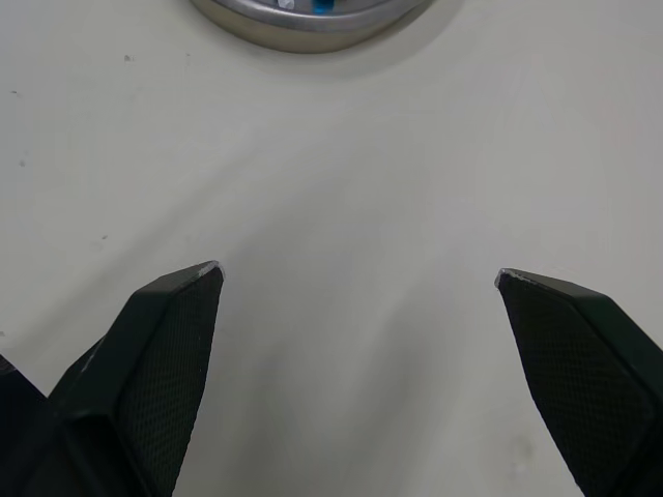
I'm checking: the spot at (377, 209) further than 14 inches from the camera? (Y/N)
N

I'm checking: the spot at (326, 282) further than 10 inches from the camera? (Y/N)
N

I'm checking: the spot at (165, 476) further than 1 inch from the camera? (Y/N)
Y

I'm checking: the spot at (167, 318) further than 6 inches from the camera? (Y/N)
N

I'm checking: the spot at (262, 41) further than 5 inches from the camera? (Y/N)
Y

I'm checking: the spot at (350, 196) further than 10 inches from the camera? (Y/N)
N

From this vantage point, how far off is the spot at (427, 353)?
about 5.6 inches

